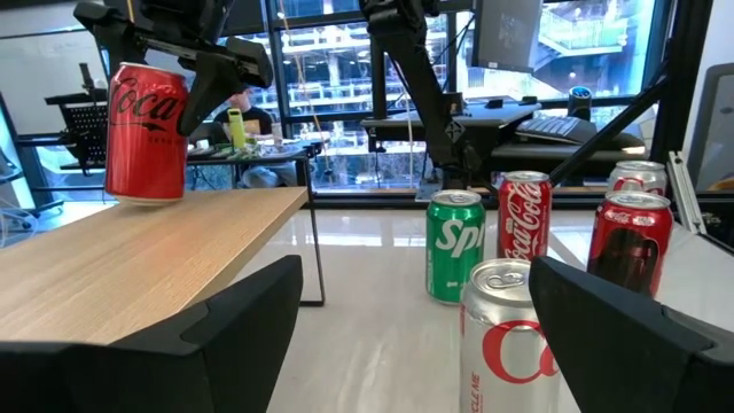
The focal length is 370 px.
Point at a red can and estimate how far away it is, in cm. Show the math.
Position in the image: (149, 96)
Edge pixels: (144, 204), (149, 67)
Size in pixels = √((149 - 144)² + (204 - 67)²) = 137 px
Physical size ≈ 11.7 cm
Distance = focal length × physical size / size in pixels = 370 × 11.7 / 137 = 31.6 cm
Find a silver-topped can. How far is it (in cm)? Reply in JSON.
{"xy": [638, 176], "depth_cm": 47.9}
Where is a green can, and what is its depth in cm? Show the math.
Position in the image: (454, 223)
Edge pixels: (454, 303), (456, 191)
Size in pixels = √((456 - 454)² + (303 - 191)²) = 112 px
Physical size ≈ 12.5 cm
Distance = focal length × physical size / size in pixels = 370 × 12.5 / 112 = 41.3 cm
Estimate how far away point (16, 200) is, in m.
3.618
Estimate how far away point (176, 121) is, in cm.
32.6
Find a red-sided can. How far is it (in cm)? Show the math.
Position in the image: (525, 196)
Edge pixels: (498, 213), (548, 216)
Size in pixels = √((548 - 498)² + (216 - 213)²) = 50 px
Physical size ≈ 6.0 cm
Distance = focal length × physical size / size in pixels = 370 × 6.0 / 50 = 44.4 cm
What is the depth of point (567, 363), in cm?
8.6
